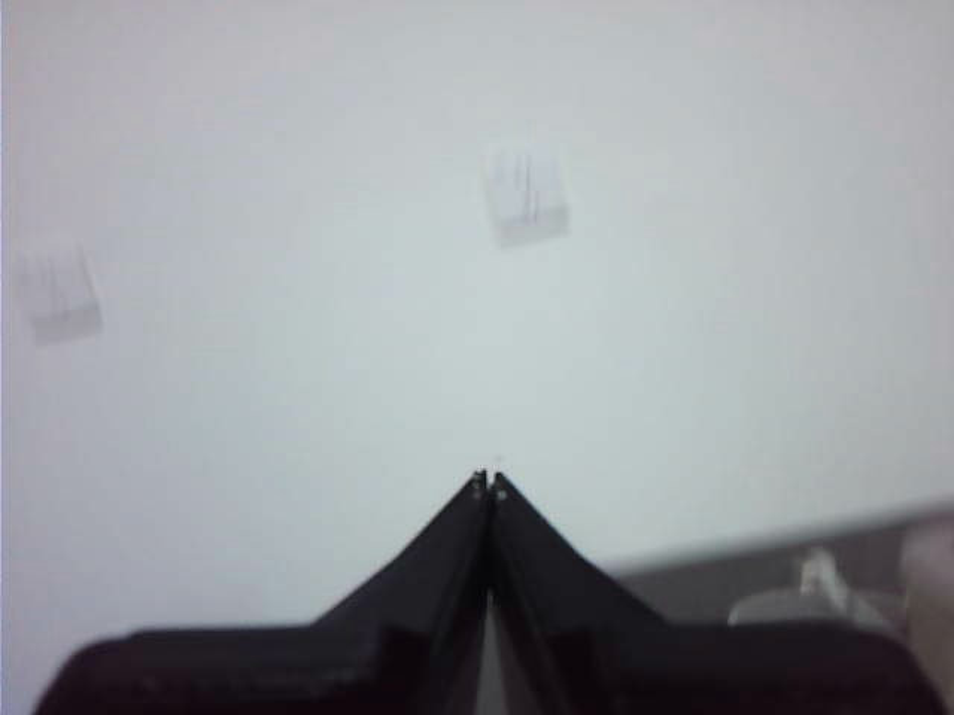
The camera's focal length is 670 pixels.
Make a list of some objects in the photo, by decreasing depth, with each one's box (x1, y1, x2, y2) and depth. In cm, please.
white wall switch: [484, 142, 568, 237]; 80.1 cm
white plastic object: [729, 548, 903, 638]; 71.9 cm

